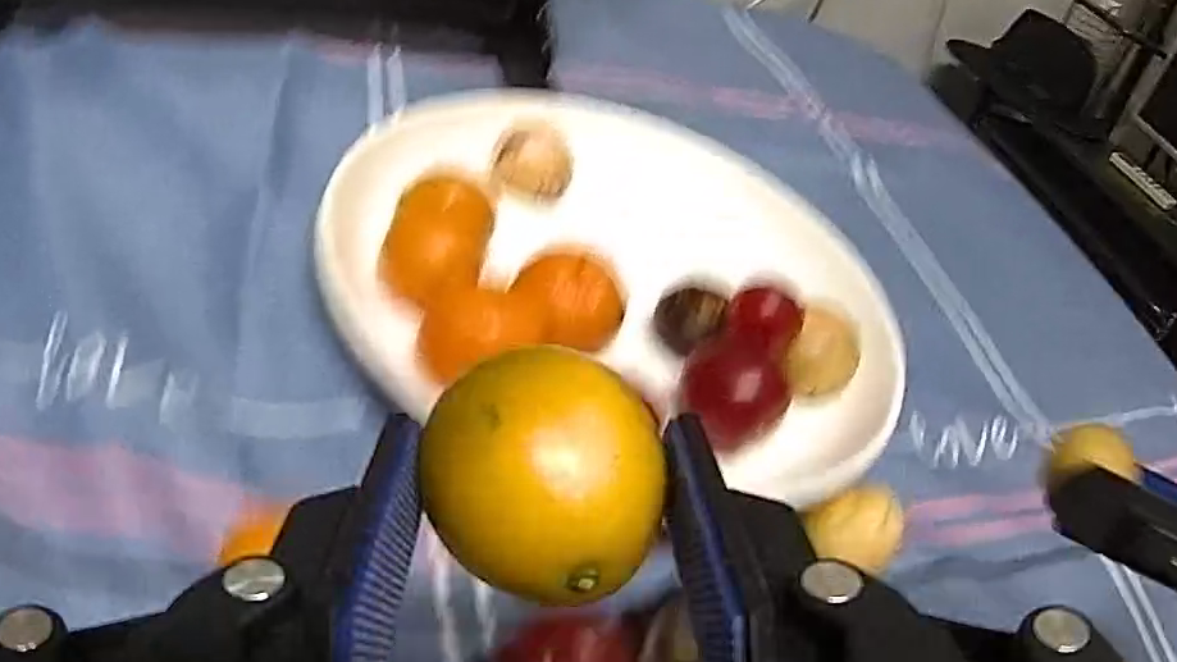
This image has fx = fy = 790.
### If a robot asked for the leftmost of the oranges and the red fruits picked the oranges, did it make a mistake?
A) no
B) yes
A)

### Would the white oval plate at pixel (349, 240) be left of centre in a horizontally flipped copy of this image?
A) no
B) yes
A)

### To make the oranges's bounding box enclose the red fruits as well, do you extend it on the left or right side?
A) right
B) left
A)

